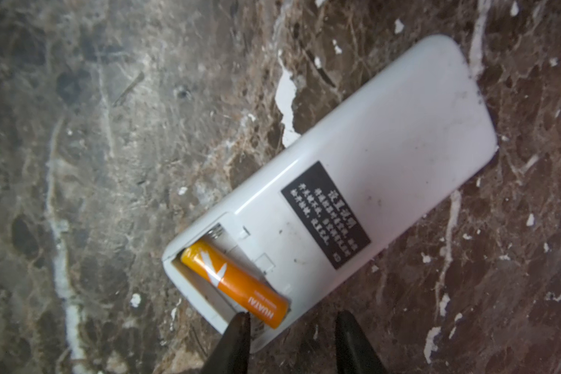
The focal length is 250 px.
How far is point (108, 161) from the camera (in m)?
0.094
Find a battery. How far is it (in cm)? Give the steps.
Pixel: (201, 257)
Edges: (187, 247), (284, 317)
Apparent span = √((284 - 187)² + (317 - 247)²) = 120 px
Real span ≈ 4.3 cm
Depth = focal length · real span / apparent span = 250 · 4.3 / 120 = 9.0 cm
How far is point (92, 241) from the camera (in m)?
0.098
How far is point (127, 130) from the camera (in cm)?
9.3
